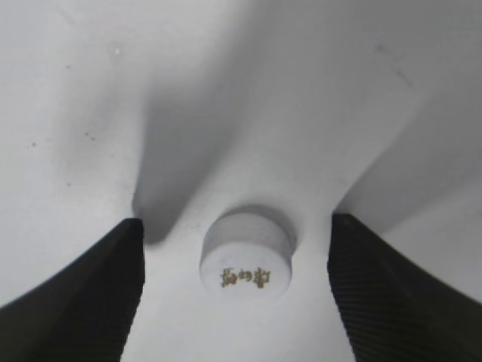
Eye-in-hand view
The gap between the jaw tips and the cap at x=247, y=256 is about 1.1 centimeters.
